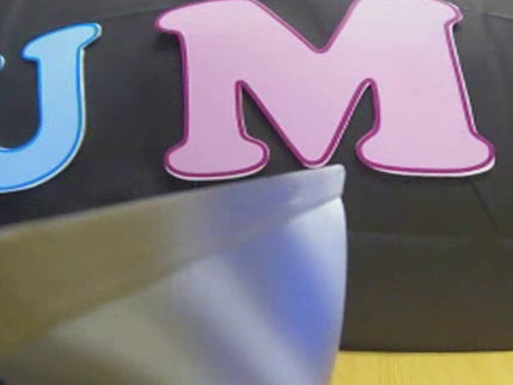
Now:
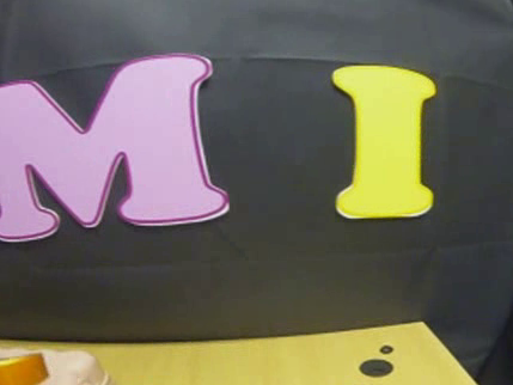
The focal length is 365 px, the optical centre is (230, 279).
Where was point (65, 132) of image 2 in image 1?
[295, 49]
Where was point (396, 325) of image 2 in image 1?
out of view
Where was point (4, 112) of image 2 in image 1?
[211, 26]
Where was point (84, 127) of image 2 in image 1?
[320, 47]
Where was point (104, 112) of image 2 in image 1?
[346, 36]
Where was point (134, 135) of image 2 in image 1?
[385, 63]
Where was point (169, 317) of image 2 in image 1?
[390, 309]
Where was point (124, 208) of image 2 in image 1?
[366, 147]
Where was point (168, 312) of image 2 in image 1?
[391, 302]
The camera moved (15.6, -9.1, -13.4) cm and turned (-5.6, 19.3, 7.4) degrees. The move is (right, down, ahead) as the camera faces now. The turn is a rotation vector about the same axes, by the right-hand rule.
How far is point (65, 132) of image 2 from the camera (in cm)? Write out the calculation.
Same point in image 1: (295, 49)
Lens distortion: too large to triangulate
Depth by eye ≈ 41.4 cm
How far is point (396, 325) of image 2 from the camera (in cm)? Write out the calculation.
Same point in image 1: out of view, so can't triangulate
Depth by eye ≈ 64.7 cm
